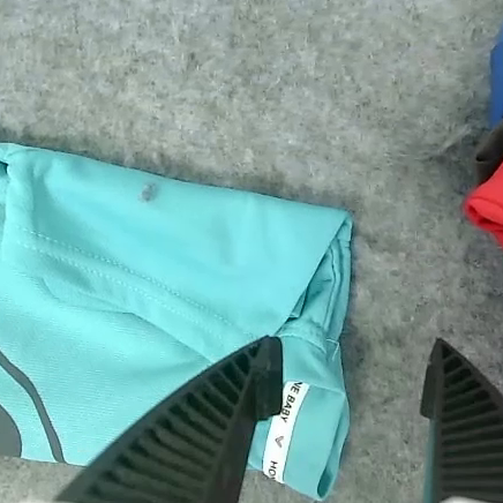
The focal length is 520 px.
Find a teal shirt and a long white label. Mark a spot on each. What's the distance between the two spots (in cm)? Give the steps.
Teal shirt: at (98, 279), depth ~ 22.4 cm
Long white label: at (293, 391), depth ~ 22.0 cm
Offset across the image ~ 9.6 cm
Depth offset = 22.4 - 22.0 = 0.4 cm
Distance = sqrt(offset across the image**2 + depth offset**2) = sqrt(9.6**2 + 0.4**2) = 9.6 cm
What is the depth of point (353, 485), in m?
0.249
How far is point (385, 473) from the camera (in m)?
0.250
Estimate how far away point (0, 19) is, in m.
0.223
